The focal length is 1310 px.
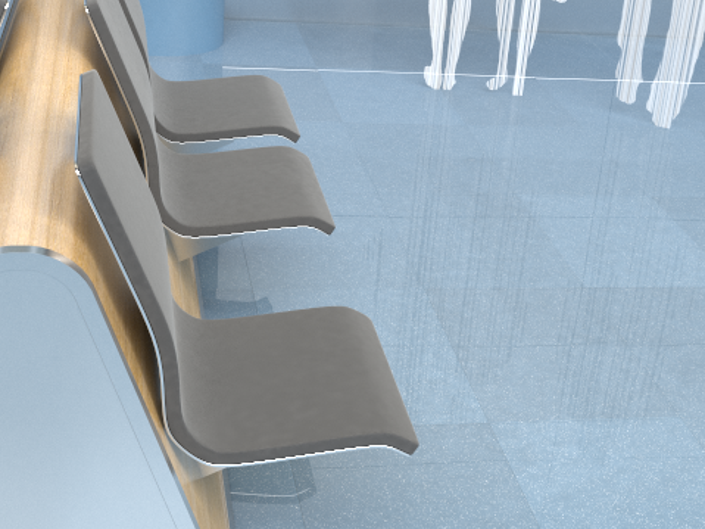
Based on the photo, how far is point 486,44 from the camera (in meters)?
6.32

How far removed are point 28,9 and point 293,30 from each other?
3.15 m

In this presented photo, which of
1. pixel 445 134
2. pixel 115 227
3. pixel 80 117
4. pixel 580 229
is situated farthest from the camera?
pixel 445 134

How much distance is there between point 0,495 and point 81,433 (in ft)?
0.55

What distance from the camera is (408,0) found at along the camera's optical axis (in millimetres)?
6464

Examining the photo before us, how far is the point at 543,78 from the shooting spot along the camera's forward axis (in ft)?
19.2

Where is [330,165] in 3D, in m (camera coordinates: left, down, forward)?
(0.08, -0.35, 4.62)

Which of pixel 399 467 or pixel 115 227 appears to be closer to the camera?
pixel 115 227

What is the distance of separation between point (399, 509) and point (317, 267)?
3.99ft

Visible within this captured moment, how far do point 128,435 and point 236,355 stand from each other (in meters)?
0.47

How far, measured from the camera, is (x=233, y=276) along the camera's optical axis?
147 inches

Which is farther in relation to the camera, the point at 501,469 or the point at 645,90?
the point at 645,90

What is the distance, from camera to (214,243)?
3300mm

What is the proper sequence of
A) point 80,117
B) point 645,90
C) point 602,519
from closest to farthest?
point 80,117
point 602,519
point 645,90

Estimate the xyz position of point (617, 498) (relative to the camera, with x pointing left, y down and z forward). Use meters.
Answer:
(-0.58, 0.52, 2.83)

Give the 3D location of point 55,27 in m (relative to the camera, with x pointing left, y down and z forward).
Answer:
(0.67, -0.53, 3.01)

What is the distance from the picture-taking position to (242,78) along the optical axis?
4.08 m

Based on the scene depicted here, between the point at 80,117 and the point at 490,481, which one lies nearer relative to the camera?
the point at 80,117

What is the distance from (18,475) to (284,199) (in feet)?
4.20

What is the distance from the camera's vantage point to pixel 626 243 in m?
4.17

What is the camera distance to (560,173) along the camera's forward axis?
4.73 meters

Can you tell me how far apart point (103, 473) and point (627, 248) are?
8.02 feet

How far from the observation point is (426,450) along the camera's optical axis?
2.96 metres
